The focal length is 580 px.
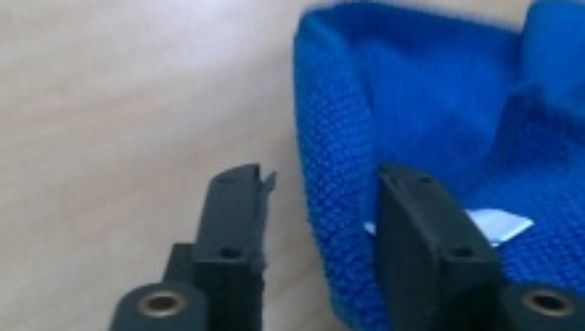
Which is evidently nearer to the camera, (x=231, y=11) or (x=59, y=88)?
(x=59, y=88)

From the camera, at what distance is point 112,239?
0.164 meters

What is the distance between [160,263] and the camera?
0.161 meters

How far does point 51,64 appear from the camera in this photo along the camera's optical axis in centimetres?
20.4

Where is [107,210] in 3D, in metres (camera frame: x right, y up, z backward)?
(-0.056, -0.014, -0.169)

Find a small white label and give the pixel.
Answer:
(501,223)

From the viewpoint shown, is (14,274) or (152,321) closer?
(152,321)

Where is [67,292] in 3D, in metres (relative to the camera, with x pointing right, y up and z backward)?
(-0.061, -0.035, -0.152)

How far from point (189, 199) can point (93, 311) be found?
43mm

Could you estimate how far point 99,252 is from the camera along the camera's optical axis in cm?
16.0

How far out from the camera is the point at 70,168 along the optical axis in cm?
17.7

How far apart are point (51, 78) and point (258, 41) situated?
0.077 metres

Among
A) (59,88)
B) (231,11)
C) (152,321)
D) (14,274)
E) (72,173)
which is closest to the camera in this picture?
(152,321)

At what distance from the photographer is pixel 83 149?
0.598ft

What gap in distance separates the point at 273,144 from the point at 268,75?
33 mm

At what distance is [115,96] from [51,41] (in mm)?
39

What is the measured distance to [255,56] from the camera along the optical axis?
21.7 centimetres

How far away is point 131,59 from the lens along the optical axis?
20.9 centimetres
